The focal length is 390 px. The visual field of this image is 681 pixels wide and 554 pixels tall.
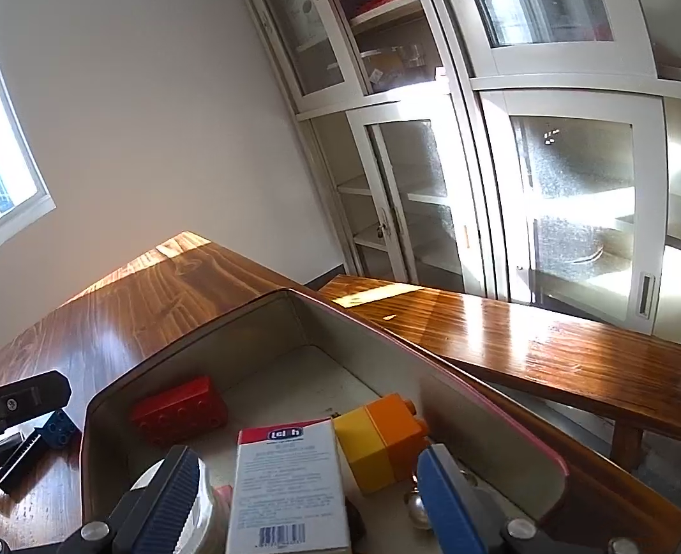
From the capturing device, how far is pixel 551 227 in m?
0.85

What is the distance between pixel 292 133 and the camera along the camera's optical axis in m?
1.53

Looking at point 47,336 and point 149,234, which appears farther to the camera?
point 149,234

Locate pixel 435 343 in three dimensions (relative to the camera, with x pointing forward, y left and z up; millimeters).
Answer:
(767, -193, -129)

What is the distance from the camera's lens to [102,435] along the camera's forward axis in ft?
0.71

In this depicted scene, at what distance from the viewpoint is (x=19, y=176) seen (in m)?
1.06

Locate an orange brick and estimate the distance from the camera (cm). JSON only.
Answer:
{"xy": [389, 436], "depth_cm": 17.1}

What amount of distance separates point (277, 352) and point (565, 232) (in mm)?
808

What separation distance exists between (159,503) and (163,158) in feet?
4.71

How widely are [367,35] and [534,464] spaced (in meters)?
1.30

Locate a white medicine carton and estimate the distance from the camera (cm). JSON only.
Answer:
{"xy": [288, 498], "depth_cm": 13.4}

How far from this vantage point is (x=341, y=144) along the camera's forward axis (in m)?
1.62

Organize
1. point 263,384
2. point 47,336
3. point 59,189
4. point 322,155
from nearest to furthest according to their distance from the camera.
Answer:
1. point 263,384
2. point 47,336
3. point 59,189
4. point 322,155

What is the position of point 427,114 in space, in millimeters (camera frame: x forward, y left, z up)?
(980, -236, 443)

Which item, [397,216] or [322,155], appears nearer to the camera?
[397,216]

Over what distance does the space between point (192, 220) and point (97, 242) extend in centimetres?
36.6

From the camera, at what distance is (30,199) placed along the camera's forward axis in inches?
43.02

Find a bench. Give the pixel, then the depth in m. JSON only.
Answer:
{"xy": [538, 354], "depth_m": 0.652}

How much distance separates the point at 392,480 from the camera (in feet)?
0.58

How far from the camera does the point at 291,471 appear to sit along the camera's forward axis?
0.483 feet

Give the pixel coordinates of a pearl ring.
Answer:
(419, 511)

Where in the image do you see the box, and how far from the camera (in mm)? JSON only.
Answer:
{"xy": [507, 423], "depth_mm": 135}
